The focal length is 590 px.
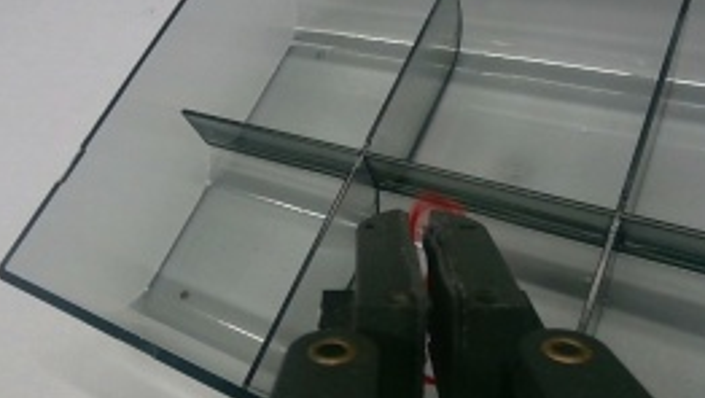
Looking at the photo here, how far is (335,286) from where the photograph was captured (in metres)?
0.134

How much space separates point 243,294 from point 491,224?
7.0 cm

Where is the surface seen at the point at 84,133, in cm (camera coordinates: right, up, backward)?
(-9.9, 2.4, -22.0)

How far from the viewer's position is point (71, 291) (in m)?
0.147

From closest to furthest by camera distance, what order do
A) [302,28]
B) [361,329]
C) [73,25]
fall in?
[361,329] < [302,28] < [73,25]

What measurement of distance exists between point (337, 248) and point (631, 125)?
0.081 meters

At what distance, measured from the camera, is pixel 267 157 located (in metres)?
0.171

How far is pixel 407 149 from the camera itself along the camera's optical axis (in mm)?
160

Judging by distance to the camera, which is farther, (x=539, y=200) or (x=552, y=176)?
(x=552, y=176)

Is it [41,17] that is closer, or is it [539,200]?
[539,200]

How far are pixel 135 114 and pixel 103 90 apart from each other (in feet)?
0.289

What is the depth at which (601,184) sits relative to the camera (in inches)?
5.60

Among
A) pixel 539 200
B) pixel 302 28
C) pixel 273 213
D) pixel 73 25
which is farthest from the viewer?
pixel 73 25

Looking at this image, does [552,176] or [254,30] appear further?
[254,30]

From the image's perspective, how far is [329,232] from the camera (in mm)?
134

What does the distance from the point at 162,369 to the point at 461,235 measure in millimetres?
105

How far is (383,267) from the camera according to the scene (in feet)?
0.278

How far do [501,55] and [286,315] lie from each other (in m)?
0.100

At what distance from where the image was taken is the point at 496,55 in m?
0.171

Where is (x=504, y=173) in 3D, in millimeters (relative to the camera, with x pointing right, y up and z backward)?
(40, 7, -153)

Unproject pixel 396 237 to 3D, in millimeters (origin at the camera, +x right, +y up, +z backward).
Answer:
(7, -6, -93)

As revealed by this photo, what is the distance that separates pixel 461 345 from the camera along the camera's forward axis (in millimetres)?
73
